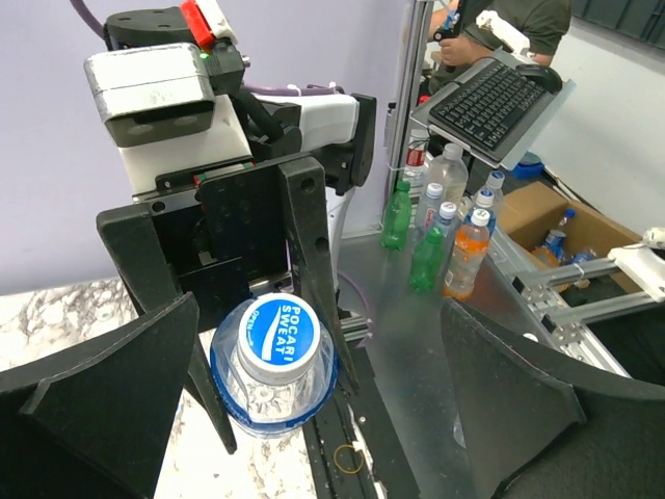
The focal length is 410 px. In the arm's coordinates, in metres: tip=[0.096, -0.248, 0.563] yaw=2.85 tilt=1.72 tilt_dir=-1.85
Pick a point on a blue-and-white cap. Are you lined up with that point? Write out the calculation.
Blue-and-white cap: at (281, 327)
Going straight down, the gripper lands at: (317, 324)
Offset right in the image ≈ -0.013 m
Offset up in the image ≈ -0.004 m
Image right, in the arm's axes = (cos(yaw), sin(yaw)) = (cos(2.85), sin(2.85)) = (-0.958, 0.287)
Image up, in the arm's axes = (-sin(yaw), cos(yaw)) = (-0.287, -0.958)
Move = offset right × image right + offset up × image up = -0.013 × (-0.958, 0.287) + (-0.004) × (-0.287, -0.958) = (0.014, 0.000) m
Goal = tip + move = (0.096, -0.248) + (0.014, 0.000) = (0.110, -0.248) m
Distance to move = √(0.014² + 0.000²) = 0.014 m
Lined up (within 0.02 m)? 0.014 < 0.02, so yes
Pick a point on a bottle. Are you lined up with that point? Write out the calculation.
Bottle: at (273, 358)
Going straight down, the gripper lands at: (317, 324)
Offset right in the image ≈ -0.014 m
Offset up in the image ≈ -0.015 m
Image right, in the arm's axes = (cos(yaw), sin(yaw)) = (cos(2.85), sin(2.85)) = (-0.958, 0.287)
Image up, in the arm's axes = (-sin(yaw), cos(yaw)) = (-0.287, -0.958)
Move = offset right × image right + offset up × image up = -0.014 × (-0.958, 0.287) + (-0.015) × (-0.287, -0.958) = (0.018, 0.010) m
Goal = tip + move = (0.096, -0.248) + (0.018, 0.010) = (0.114, -0.238) m
Distance to move = √(0.018² + 0.010²) = 0.021 m
Lined up (within 0.02 m)? 0.021 ≥ 0.02, so no
